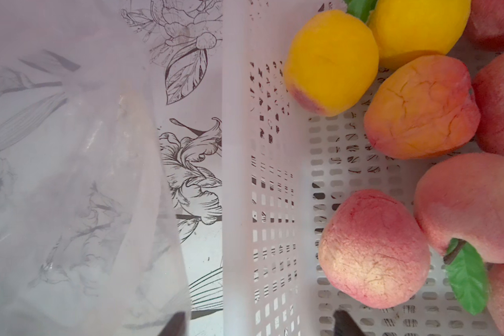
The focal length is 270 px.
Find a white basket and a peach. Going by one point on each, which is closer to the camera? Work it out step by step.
White basket: pixel (298, 160), depth ≈ 24.2 cm
Peach: pixel (373, 248), depth ≈ 16.6 cm
Comparison: 16.6 < 24.2
Answer: peach
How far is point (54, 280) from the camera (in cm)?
28.2
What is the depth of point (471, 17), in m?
0.202
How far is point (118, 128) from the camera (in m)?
0.297
